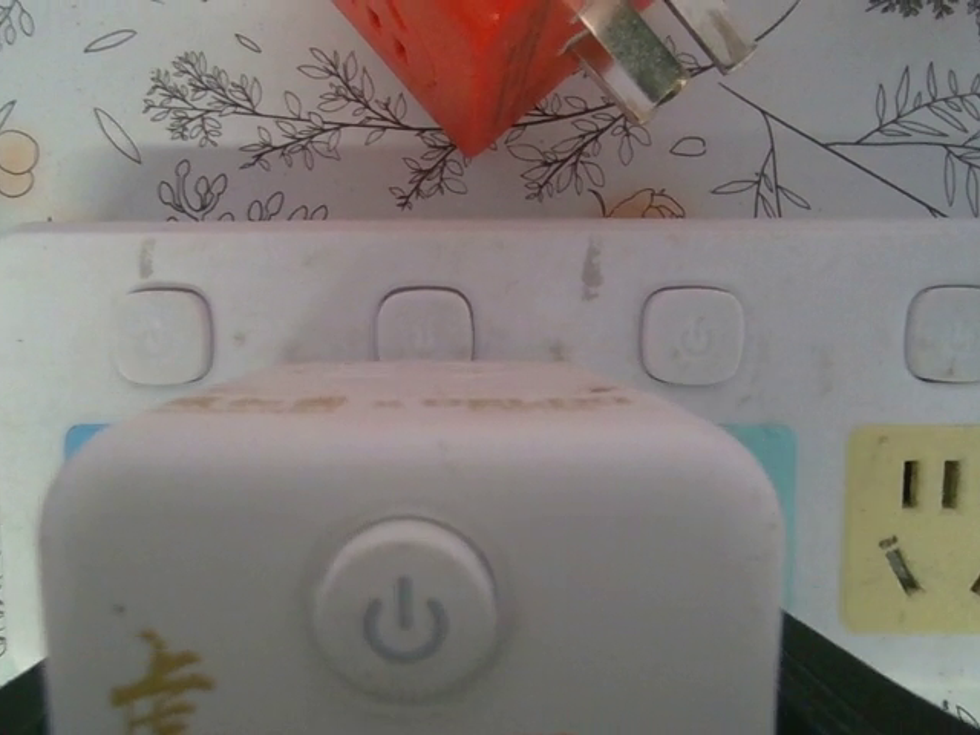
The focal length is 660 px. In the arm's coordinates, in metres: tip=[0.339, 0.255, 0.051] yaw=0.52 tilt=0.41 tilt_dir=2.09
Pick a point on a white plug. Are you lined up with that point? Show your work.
White plug: pixel (375, 547)
Spot straight below the gripper: (450, 530)
Gap right in the picture ≈ -0.004 m
Gap up in the picture ≈ 0.024 m (measured parallel to the ground, though from here the point appears below the landing spot)
Picture right, in the arm's axes = (cos(yaw), sin(yaw)) = (cos(0.52), sin(0.52)) = (0.868, 0.497)
Picture up, in the arm's axes = (-sin(yaw), cos(yaw)) = (-0.497, 0.868)
Move = gap right · picture right + gap up · picture up = -0.004 · (0.868, 0.497) + 0.024 · (-0.497, 0.868) = (-0.015, 0.019) m
Target = tip + move = (0.339, 0.255) + (-0.015, 0.019) = (0.324, 0.274) m
Length of the move = √((-0.015)² + 0.019²) = 0.024 m
Lined up (within 0.02 m)? 0.024 ≥ 0.02, so no
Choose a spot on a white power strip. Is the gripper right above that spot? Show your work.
White power strip: pixel (812, 329)
Spot straight below the gripper: (450, 530)
Gap right in the picture ≈ 0.057 m
Gap up in the picture ≈ 0.040 m
Picture right, in the arm's axes = (cos(yaw), sin(yaw)) = (cos(0.52), sin(0.52)) = (0.868, 0.497)
Picture up, in the arm's axes = (-sin(yaw), cos(yaw)) = (-0.497, 0.868)
Move = gap right · picture right + gap up · picture up = 0.057 · (0.868, 0.497) + 0.040 · (-0.497, 0.868) = (0.030, 0.063) m
Target = tip + move = (0.339, 0.255) + (0.030, 0.063) = (0.369, 0.318) m
Length of the move = √(0.030² + 0.063²) = 0.070 m
Lined up (within 0.02 m)? 0.070 ≥ 0.02, so no
